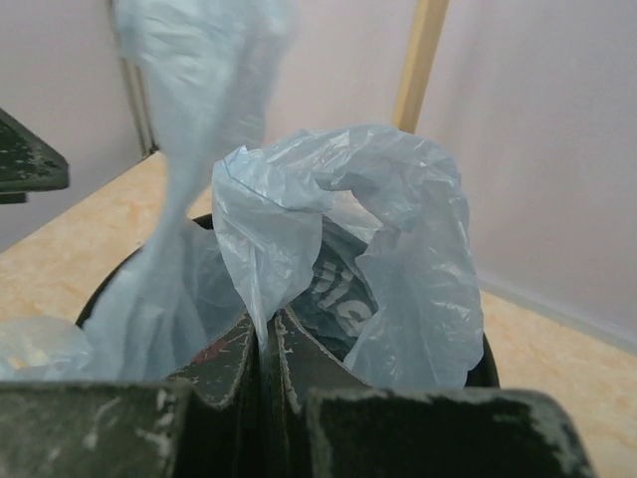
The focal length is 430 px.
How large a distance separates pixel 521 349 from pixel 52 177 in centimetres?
58.0

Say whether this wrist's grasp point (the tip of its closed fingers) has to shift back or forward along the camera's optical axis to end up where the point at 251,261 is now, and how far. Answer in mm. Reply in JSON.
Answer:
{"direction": "back", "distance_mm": 38}

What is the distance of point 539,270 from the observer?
0.625m

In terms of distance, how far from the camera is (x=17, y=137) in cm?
14.7

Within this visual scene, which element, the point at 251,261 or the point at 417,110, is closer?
the point at 251,261

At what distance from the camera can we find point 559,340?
594 mm

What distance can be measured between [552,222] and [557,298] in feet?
0.407

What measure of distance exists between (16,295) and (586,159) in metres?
0.744

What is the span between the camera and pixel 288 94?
65.5cm

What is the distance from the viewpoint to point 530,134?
1.745 feet

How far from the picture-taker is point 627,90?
465mm

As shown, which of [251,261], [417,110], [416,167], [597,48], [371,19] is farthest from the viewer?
[371,19]

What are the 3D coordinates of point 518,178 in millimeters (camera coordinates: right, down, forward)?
(251, -76, 569)

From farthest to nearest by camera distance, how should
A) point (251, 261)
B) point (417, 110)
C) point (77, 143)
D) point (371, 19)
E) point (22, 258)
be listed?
point (77, 143), point (22, 258), point (371, 19), point (417, 110), point (251, 261)

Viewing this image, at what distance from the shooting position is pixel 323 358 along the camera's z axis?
8.9cm

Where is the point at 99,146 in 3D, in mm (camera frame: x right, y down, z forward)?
(-410, -172, 767)

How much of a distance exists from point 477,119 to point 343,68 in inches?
7.35

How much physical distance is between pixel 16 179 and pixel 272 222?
0.104 metres

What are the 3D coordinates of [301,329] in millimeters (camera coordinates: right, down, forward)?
(-5, 22, 107)

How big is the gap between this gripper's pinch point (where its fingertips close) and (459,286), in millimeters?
65

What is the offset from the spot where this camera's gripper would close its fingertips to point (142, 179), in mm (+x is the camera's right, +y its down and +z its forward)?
(-305, -130, 615)

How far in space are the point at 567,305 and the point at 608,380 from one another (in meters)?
0.112

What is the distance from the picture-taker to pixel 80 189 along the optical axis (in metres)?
0.749

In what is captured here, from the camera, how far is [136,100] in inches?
30.99

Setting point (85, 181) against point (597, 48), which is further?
point (85, 181)

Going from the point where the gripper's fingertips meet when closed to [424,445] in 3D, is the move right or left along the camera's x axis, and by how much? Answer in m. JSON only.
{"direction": "right", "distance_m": 0.025}

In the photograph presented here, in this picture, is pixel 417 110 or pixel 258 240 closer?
pixel 258 240
